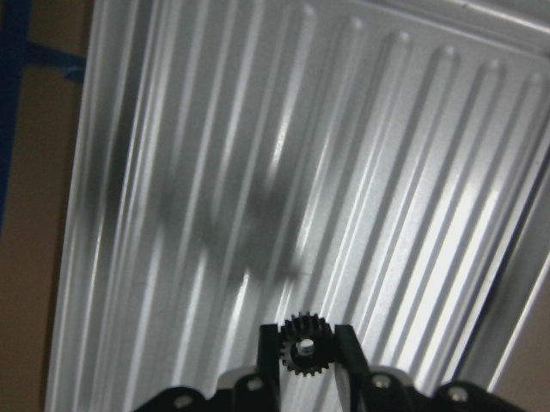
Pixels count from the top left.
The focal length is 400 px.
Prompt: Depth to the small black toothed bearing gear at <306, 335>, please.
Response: 14.4 centimetres

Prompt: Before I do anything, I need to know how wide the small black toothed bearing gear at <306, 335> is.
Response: 1.8 centimetres

